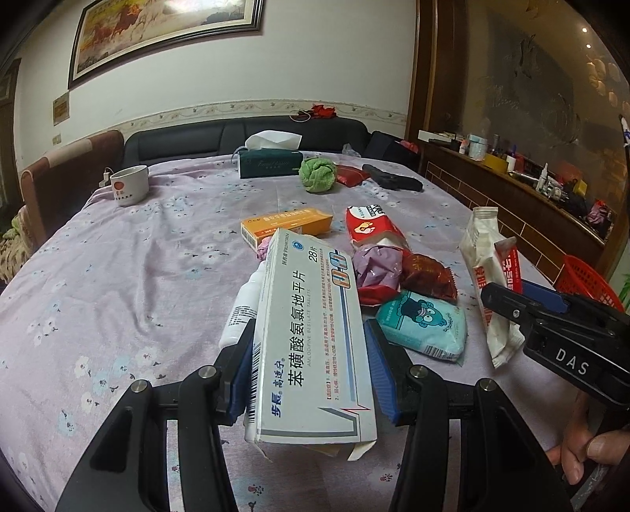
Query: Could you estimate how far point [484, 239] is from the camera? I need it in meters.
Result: 0.155 m
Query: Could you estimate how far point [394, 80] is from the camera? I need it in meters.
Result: 1.394 m
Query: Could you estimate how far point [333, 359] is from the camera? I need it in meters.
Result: 0.096 m
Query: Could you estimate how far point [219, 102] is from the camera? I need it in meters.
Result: 1.374 m
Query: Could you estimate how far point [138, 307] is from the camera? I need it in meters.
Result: 0.176 m
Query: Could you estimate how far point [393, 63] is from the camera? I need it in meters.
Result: 1.303 m
